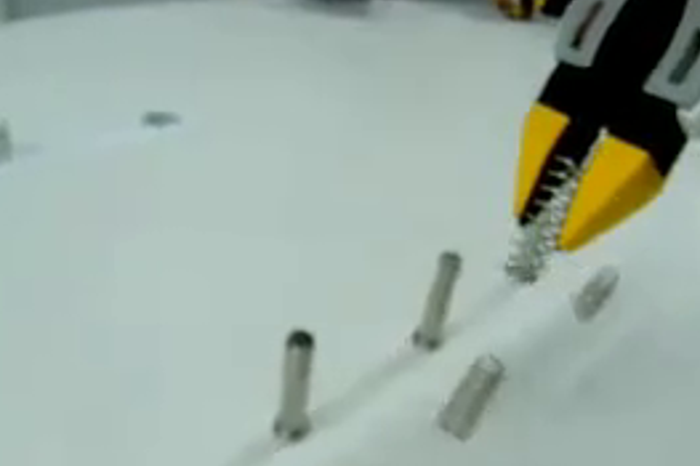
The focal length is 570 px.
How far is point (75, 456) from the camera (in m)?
0.210
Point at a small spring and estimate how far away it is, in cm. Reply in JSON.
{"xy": [538, 238], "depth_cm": 21.2}
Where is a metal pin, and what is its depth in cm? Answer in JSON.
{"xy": [461, 411], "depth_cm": 26.4}
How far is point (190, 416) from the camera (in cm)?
24.3
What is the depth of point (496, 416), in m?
0.274
